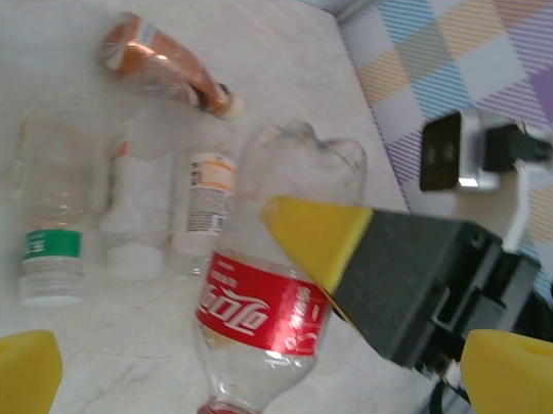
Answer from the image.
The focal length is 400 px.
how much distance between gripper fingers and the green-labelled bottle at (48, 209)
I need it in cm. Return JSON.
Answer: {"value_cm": 28}
